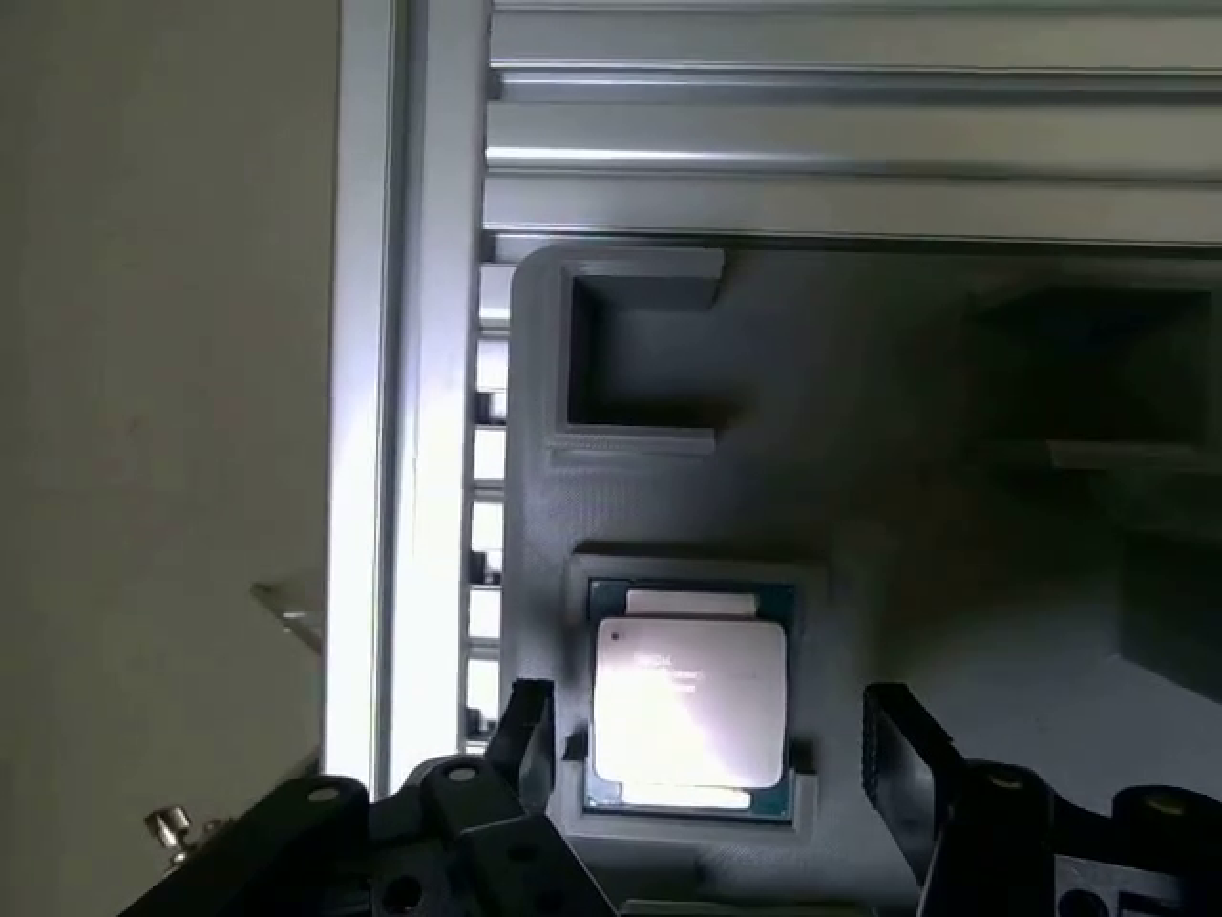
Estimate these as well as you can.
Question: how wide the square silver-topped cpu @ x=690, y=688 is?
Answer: 4.1 cm

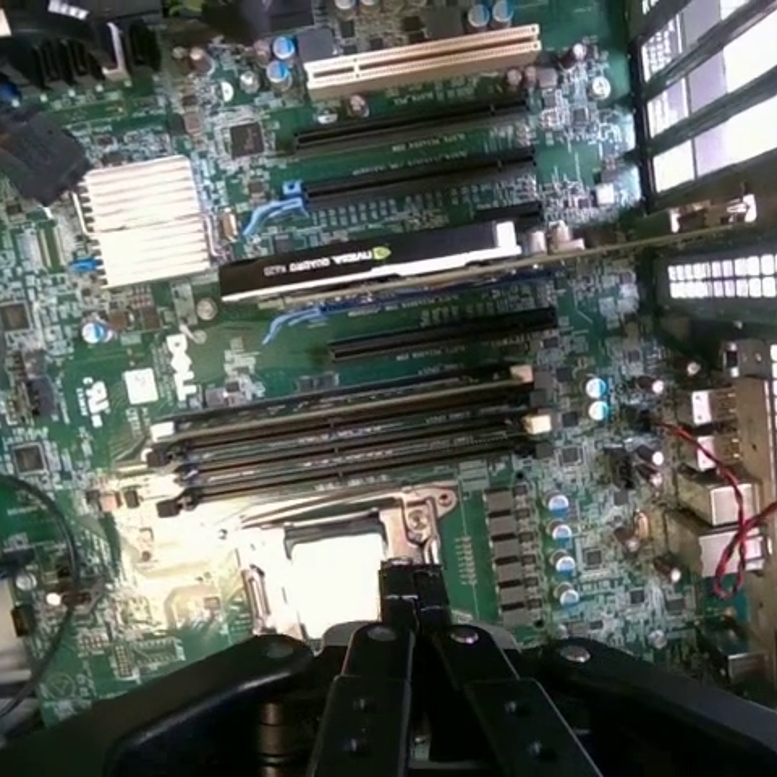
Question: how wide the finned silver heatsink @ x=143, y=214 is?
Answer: 4.3 cm

